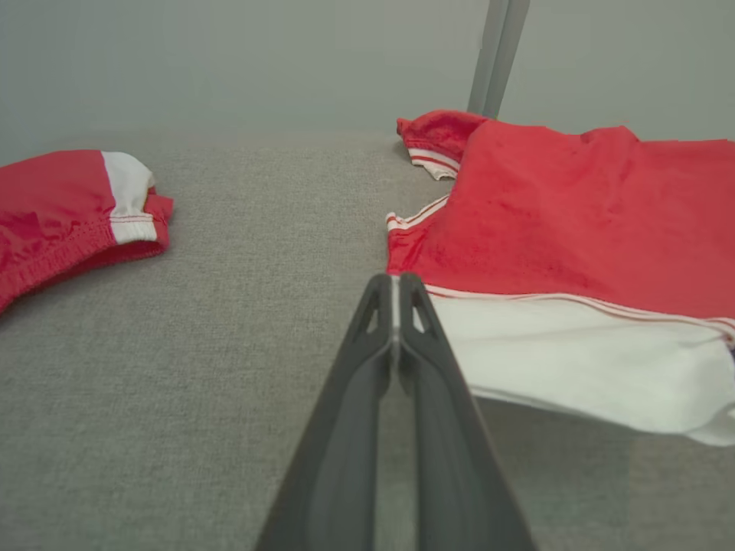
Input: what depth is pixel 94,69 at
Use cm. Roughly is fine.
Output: 60 centimetres
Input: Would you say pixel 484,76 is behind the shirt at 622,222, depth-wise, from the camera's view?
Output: yes
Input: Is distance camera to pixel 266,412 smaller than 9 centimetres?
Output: no
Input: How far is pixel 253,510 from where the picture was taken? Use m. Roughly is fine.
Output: 0.15 metres
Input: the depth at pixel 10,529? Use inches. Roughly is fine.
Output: 6 inches
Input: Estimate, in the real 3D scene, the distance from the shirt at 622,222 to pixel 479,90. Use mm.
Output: 519 millimetres
